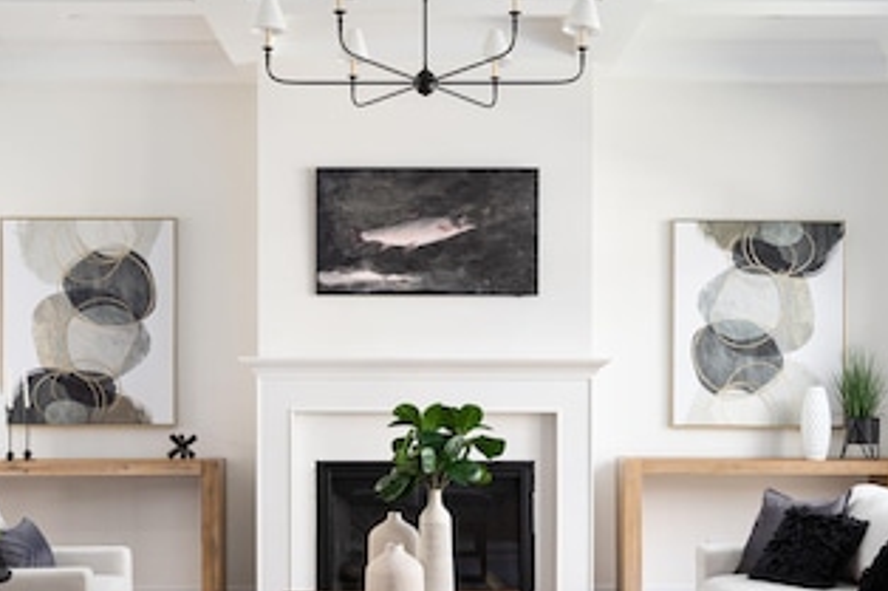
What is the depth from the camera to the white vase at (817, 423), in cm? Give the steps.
Edge pixels: (816, 384), (816, 461)
True span parallel to the image plane ≈ 39.5 cm
Span in pixels = 461 − 384 = 77 px
Focal length ≈ 1330 px
Distance = focal length × true span ÷ span in pixels = 1330 × 39.5 ÷ 77 = 682.3 cm
